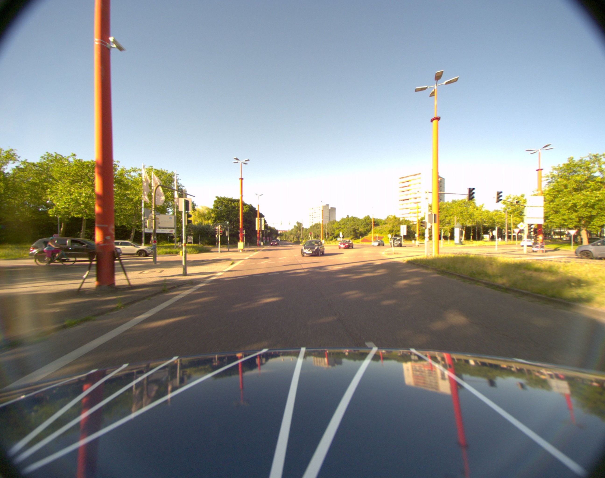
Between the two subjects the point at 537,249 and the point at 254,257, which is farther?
the point at 537,249

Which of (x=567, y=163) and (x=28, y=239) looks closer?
(x=567, y=163)

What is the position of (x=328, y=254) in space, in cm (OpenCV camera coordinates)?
(241, 135, 2100)

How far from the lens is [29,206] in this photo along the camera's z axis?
36.6m

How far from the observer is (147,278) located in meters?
9.59

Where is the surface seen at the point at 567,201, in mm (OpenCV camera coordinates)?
(45825, -6853, 36923)

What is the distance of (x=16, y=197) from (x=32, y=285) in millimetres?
35901

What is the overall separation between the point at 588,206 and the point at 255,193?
59507mm

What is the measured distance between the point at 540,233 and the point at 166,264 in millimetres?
39468

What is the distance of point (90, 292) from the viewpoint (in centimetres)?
713

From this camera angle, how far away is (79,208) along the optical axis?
22.0 meters

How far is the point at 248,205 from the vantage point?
59.1 meters

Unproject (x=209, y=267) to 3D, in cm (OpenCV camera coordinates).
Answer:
(-588, 164, 1324)

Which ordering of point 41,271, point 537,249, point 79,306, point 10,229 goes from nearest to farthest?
point 79,306, point 41,271, point 537,249, point 10,229

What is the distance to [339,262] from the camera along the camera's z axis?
45.7ft

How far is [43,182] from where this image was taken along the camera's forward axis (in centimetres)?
3025

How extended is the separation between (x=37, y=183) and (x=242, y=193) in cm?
2901

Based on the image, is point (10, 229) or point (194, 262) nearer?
point (194, 262)

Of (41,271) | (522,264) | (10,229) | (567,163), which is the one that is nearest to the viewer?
(522,264)

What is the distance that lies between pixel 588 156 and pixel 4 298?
219 ft

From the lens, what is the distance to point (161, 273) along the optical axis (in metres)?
10.9

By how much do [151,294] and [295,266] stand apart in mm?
7676

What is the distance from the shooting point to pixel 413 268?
423 inches
